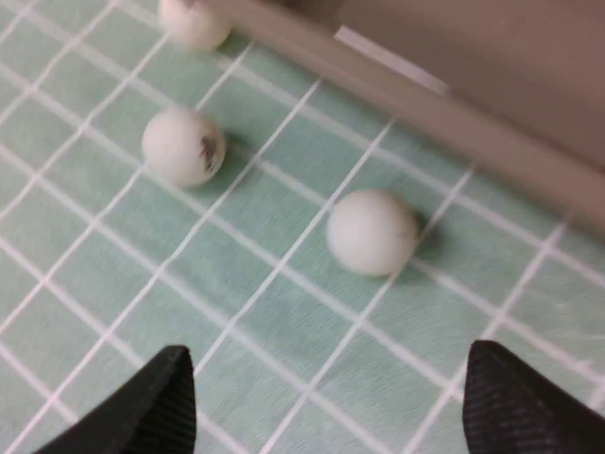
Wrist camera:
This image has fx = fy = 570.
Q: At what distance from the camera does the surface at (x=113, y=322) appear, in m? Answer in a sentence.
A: The range from the camera to the surface at (x=113, y=322) is 0.282 m.
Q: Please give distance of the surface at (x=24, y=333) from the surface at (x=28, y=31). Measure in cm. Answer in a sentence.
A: The real-world distance between the surface at (x=24, y=333) and the surface at (x=28, y=31) is approximately 19.6 cm.
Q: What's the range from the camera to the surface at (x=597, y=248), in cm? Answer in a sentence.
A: From where the picture was taken, the surface at (x=597, y=248) is about 25.6 cm away.
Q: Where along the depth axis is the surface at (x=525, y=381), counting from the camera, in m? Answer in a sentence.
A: From where the picture was taken, the surface at (x=525, y=381) is about 0.094 m away.
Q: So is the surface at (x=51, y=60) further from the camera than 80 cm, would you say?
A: No
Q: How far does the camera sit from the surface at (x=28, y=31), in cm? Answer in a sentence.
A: The surface at (x=28, y=31) is at a depth of 36.7 cm.
